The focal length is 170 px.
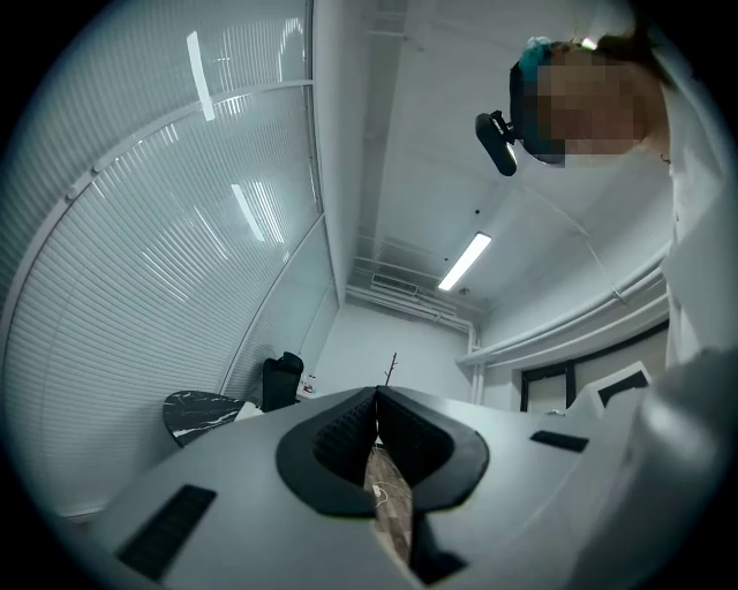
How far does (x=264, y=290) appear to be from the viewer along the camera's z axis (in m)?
1.105

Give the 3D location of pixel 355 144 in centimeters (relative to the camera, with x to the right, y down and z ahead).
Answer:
(-16.0, -170.4, 158.7)

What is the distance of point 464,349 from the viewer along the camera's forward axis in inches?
140.14

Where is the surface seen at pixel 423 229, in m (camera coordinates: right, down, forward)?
(0.837, -1.035, 2.553)

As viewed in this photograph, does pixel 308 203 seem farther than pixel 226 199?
Yes

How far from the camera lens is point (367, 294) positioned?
343.5 cm

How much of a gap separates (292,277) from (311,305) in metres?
0.681

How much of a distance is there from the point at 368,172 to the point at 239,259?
2.074 meters

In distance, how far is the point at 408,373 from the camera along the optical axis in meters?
3.114

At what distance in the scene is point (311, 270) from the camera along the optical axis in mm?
1756

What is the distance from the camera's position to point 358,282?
3.558 m

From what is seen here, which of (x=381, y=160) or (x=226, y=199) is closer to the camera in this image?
(x=226, y=199)

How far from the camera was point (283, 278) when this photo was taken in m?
1.287

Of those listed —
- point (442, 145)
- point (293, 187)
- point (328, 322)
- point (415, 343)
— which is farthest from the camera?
point (415, 343)

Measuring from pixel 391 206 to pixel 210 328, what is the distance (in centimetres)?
250.1

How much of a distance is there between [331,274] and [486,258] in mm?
2498

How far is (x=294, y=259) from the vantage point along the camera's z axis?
1.379 meters

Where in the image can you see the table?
(198,411)
